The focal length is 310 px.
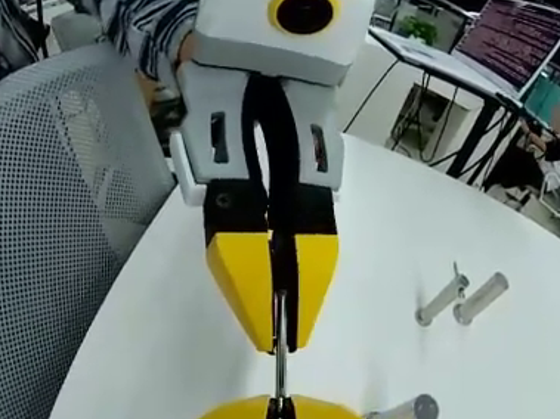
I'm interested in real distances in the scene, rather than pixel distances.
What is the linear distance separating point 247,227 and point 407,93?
1945mm

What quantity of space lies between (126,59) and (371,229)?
0.306 metres

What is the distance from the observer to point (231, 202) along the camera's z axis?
0.118m

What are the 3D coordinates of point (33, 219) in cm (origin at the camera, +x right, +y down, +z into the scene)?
(-17.3, -0.1, 17.2)

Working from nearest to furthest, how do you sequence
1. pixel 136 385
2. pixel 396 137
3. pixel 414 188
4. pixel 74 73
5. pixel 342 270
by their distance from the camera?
1. pixel 136 385
2. pixel 74 73
3. pixel 342 270
4. pixel 414 188
5. pixel 396 137

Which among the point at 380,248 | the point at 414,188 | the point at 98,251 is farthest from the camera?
the point at 414,188

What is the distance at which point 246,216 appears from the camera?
0.117 m

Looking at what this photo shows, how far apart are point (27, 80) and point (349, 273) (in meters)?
0.312

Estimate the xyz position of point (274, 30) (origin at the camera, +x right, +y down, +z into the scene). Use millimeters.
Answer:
(-1, -76, 117)

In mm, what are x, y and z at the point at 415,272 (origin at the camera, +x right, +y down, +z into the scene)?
(143, 61, 301)

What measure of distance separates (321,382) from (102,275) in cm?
20.2

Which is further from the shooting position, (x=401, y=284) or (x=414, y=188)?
(x=414, y=188)

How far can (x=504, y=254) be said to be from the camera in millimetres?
376

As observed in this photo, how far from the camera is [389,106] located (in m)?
1.812

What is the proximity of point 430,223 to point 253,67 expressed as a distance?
323mm

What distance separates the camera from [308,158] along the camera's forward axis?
14.1 cm

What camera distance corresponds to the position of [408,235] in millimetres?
342

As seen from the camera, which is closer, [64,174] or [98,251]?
[64,174]

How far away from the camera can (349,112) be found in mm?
1942

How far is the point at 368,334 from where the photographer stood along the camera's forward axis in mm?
235

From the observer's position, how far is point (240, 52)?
127mm

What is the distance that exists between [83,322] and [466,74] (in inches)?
25.96

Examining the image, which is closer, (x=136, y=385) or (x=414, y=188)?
(x=136, y=385)
